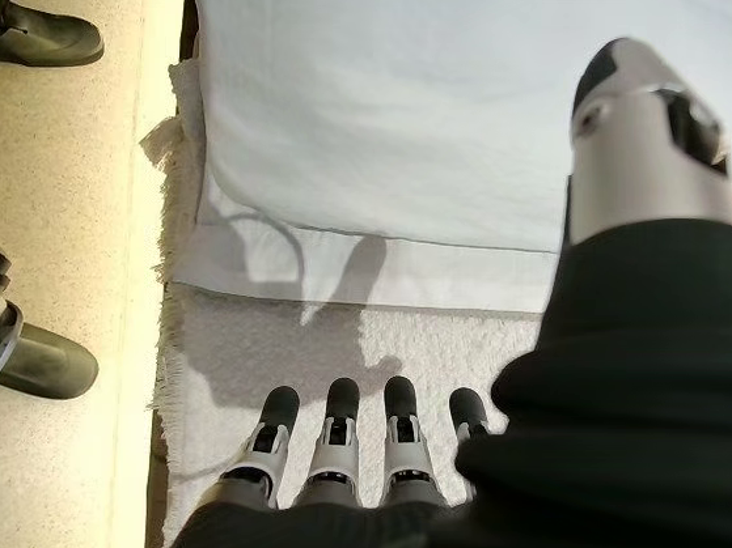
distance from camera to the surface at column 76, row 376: 396 mm
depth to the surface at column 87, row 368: 402 mm
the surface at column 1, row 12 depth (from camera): 431 mm
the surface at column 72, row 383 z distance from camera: 394 mm
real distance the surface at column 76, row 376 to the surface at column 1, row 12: 384 mm
